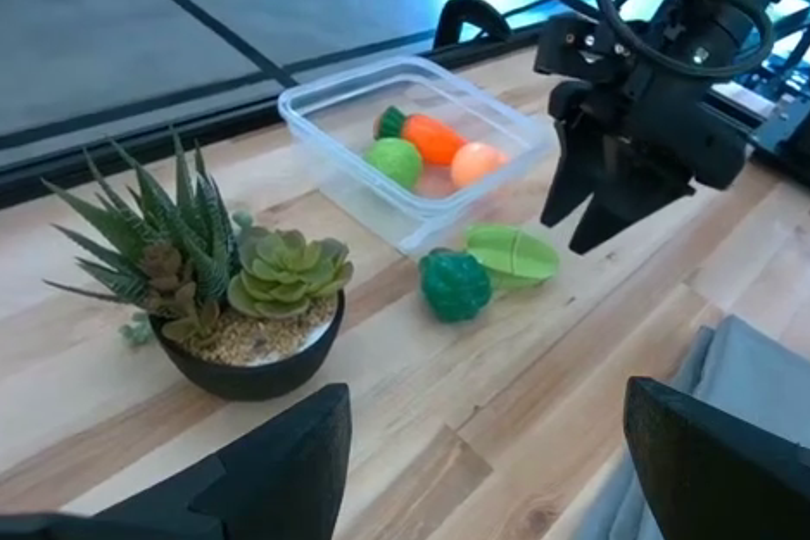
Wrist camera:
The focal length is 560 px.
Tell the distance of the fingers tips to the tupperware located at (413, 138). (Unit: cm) ~41.9 centimeters
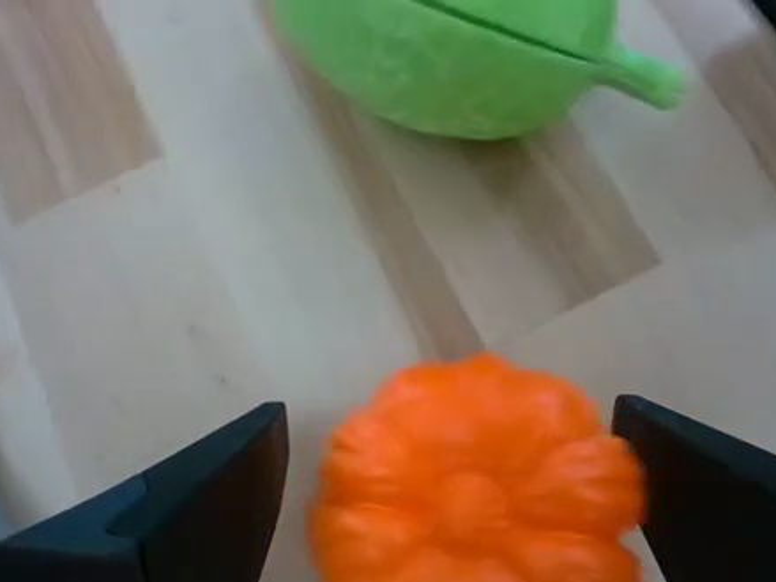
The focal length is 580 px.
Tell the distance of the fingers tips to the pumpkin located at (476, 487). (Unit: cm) ~3.0 centimeters
